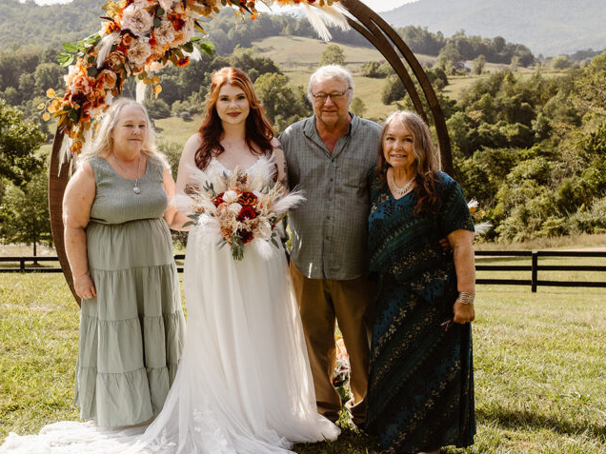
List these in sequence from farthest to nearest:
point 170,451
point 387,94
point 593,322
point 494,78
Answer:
1. point 494,78
2. point 387,94
3. point 593,322
4. point 170,451

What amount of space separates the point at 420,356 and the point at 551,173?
157 ft

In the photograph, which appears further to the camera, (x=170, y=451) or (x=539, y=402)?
(x=539, y=402)

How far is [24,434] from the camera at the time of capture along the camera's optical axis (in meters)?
4.57

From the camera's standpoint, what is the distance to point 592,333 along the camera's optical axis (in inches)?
321

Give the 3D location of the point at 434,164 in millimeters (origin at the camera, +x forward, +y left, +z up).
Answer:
(4262, -831, 399)

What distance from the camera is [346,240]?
4584 mm

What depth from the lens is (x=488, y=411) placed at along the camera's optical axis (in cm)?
528

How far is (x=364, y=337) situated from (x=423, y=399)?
2.28 ft

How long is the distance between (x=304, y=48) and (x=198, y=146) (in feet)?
245

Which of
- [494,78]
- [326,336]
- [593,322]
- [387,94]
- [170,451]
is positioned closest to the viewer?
[170,451]

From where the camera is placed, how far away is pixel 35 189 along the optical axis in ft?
123

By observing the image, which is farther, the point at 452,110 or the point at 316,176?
the point at 452,110

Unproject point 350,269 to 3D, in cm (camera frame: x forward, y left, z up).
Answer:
(463, -32, -30)

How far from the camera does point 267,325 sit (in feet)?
14.8

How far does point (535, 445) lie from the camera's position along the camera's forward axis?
4.62 m

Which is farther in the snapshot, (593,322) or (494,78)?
(494,78)

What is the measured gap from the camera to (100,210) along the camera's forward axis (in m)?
4.37

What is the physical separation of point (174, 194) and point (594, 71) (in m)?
71.8

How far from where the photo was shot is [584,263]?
2554cm

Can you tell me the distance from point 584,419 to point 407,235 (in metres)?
2.22

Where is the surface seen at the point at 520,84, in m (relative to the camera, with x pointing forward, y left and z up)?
(72.24, -23.00, 15.19)

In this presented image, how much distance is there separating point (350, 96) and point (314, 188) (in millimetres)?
699
